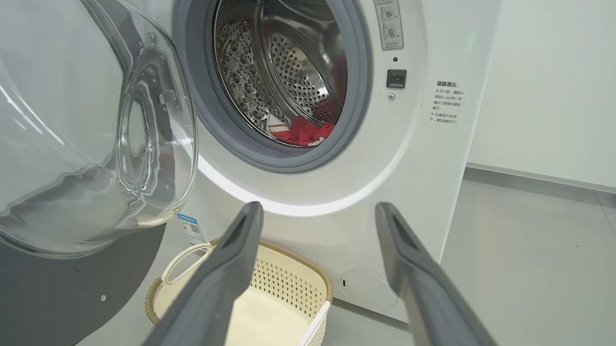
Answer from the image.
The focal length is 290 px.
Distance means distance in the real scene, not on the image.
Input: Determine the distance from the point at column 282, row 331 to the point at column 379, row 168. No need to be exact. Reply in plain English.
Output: Roughly 35 cm in a straight line.
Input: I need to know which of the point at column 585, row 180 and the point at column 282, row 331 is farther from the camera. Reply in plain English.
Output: The point at column 585, row 180 is further away.
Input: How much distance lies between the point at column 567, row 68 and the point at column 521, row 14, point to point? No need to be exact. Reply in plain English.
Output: It's about 17 cm.
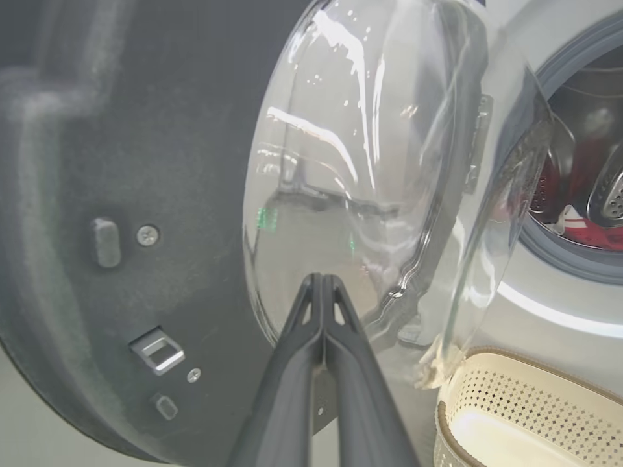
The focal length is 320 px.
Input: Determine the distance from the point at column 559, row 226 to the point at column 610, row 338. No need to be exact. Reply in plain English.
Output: Roughly 16 cm in a straight line.
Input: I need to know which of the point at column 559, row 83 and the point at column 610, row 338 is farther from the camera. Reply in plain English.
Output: The point at column 610, row 338 is further away.
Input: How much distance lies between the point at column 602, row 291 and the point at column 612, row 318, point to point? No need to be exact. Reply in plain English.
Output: It's about 4 cm.
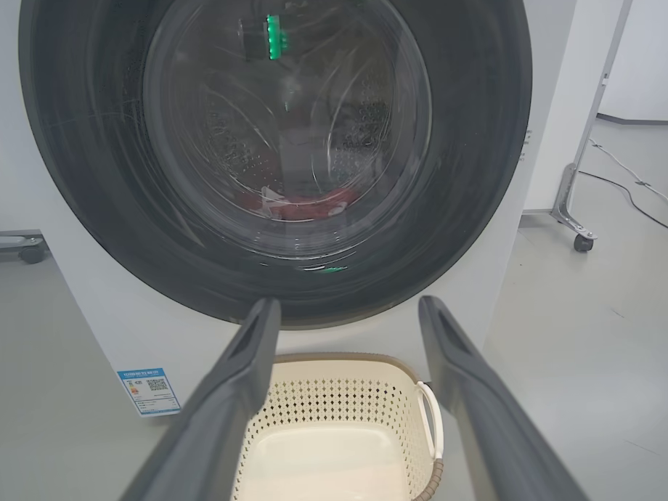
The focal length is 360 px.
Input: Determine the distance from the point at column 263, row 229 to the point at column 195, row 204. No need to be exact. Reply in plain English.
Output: Roughly 9 cm in a straight line.
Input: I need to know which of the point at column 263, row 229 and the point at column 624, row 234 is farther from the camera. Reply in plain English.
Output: The point at column 624, row 234 is further away.
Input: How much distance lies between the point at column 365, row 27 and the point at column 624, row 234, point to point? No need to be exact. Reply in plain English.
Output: It's about 117 cm.
